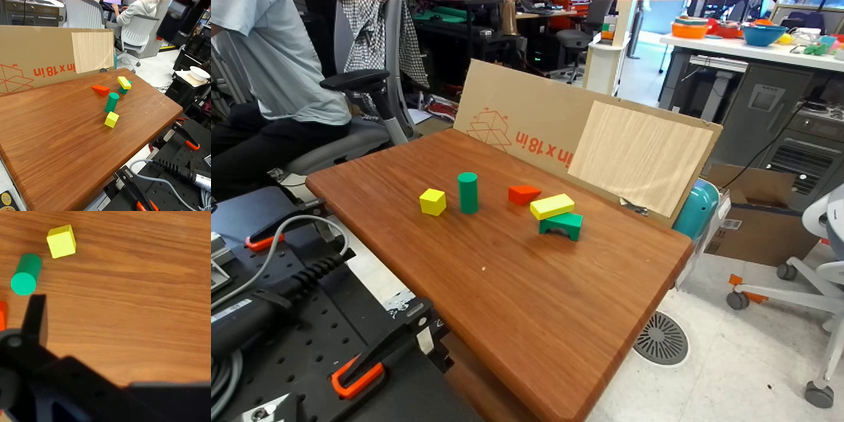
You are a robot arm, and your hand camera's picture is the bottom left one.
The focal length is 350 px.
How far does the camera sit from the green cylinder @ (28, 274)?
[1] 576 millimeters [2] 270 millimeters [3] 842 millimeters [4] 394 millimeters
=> 4
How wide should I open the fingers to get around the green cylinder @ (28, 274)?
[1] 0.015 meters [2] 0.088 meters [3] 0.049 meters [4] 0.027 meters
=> 4
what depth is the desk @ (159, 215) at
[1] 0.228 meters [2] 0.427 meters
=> 2
